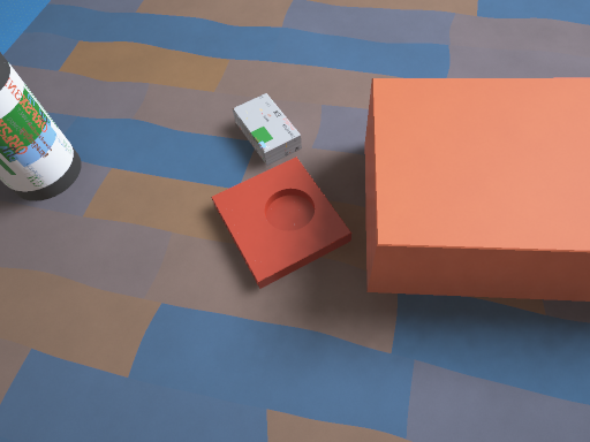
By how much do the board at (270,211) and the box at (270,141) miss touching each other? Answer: 1.4 cm
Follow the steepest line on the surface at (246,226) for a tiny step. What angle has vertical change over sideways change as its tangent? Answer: 0°
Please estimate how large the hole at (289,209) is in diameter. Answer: 4.0 cm
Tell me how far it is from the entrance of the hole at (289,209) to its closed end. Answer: 0.9 cm
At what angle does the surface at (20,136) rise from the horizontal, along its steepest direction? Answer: 90°
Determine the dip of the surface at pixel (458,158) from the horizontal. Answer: 0°
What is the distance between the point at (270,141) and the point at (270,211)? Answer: 6.4 cm
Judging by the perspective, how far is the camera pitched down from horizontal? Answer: 59°
